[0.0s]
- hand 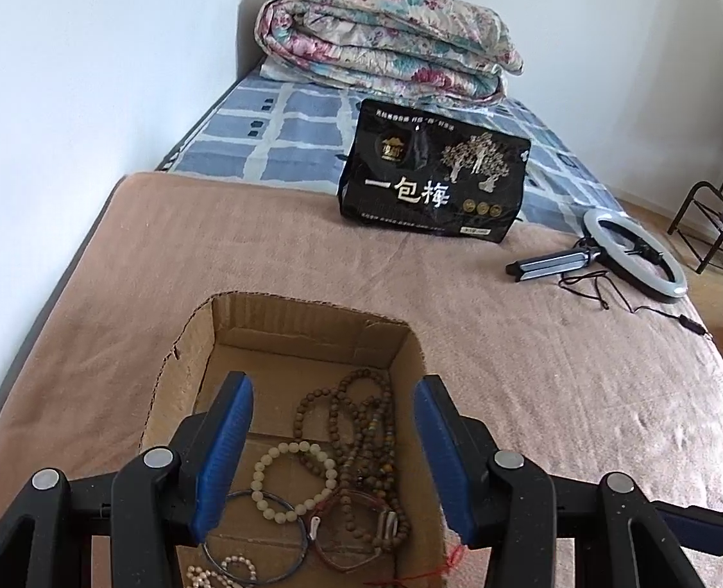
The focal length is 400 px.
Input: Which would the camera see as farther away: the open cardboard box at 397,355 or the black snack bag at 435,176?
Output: The black snack bag
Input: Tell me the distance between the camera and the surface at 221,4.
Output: Approximately 0.642 m
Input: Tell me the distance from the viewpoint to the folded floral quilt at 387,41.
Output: Approximately 0.893 m
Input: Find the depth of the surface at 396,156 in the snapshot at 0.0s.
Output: Approximately 0.450 m
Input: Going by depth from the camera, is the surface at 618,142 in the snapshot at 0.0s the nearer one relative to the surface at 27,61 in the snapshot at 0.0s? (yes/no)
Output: No
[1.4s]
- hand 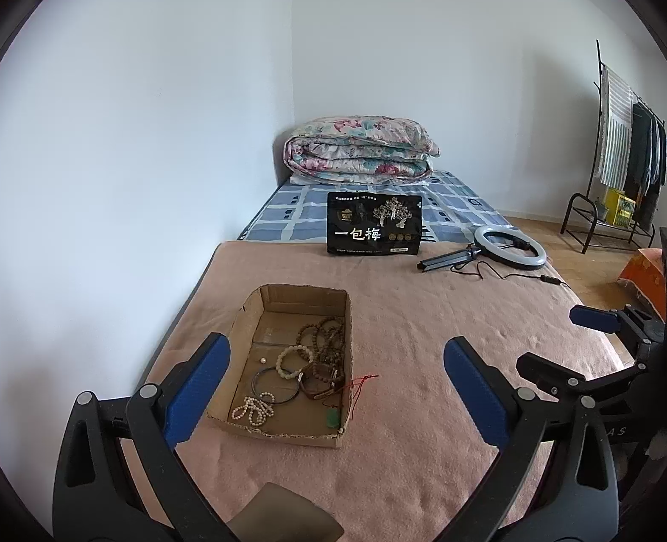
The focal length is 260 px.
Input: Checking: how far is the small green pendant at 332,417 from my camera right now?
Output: Approximately 0.311 m
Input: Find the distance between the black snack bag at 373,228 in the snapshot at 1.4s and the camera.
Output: Approximately 0.623 m
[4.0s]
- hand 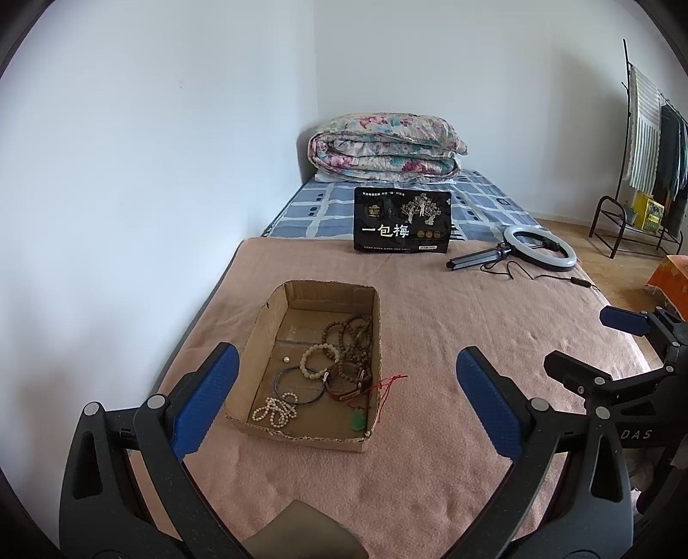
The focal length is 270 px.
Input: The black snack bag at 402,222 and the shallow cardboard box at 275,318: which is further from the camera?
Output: The black snack bag
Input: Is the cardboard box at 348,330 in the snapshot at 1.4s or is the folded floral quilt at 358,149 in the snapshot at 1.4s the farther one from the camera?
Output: The folded floral quilt
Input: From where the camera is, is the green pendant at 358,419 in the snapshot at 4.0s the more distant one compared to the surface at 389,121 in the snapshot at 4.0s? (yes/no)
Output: No
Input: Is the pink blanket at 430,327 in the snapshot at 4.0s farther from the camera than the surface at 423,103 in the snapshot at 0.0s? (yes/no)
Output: No
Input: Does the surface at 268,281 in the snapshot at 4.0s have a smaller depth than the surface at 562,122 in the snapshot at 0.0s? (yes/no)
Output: Yes
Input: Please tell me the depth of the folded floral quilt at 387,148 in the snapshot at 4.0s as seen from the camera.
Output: Approximately 1.112 m
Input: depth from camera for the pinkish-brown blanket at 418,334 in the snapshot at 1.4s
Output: Approximately 0.437 m
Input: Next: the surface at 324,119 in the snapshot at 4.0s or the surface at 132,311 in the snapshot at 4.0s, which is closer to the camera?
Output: The surface at 132,311 in the snapshot at 4.0s
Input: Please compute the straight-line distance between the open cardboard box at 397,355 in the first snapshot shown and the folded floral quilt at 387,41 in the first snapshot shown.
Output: Approximately 0.914 m
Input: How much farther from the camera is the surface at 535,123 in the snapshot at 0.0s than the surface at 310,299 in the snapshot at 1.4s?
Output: 0.724 m
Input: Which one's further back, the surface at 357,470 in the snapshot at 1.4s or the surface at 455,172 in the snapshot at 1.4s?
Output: The surface at 455,172 in the snapshot at 1.4s
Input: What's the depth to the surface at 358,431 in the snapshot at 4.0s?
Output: Approximately 0.286 m
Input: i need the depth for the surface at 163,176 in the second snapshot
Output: Approximately 0.411 m
